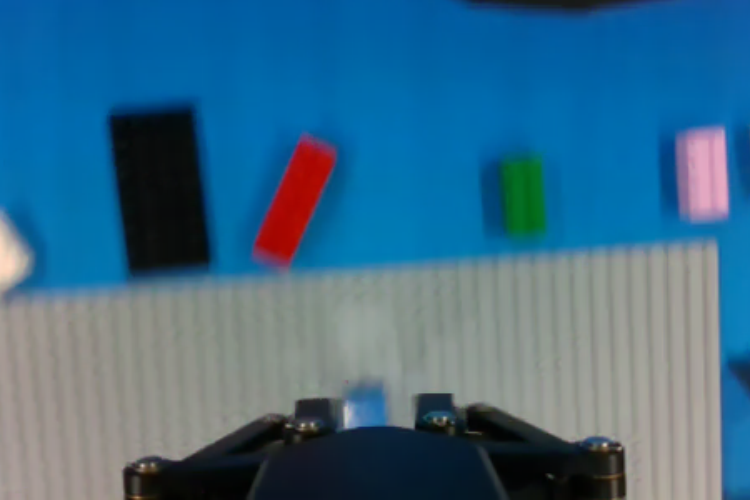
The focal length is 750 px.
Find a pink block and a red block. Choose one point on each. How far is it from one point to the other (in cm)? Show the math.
Pink block: pixel (699, 142), depth ≈ 30.8 cm
Red block: pixel (310, 167), depth ≈ 29.6 cm
Gap in the image plane ≈ 15.8 cm
Depth gap = 30.8 - 29.6 = 1.2 cm
Total distance = sqrt(gap in the image plane^2 + depth gap^2) = sqrt(15.8^2 + 1.2^2) = 15.8 cm
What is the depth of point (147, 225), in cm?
29.8
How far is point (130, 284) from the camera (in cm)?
30.1
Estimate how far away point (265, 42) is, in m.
0.30
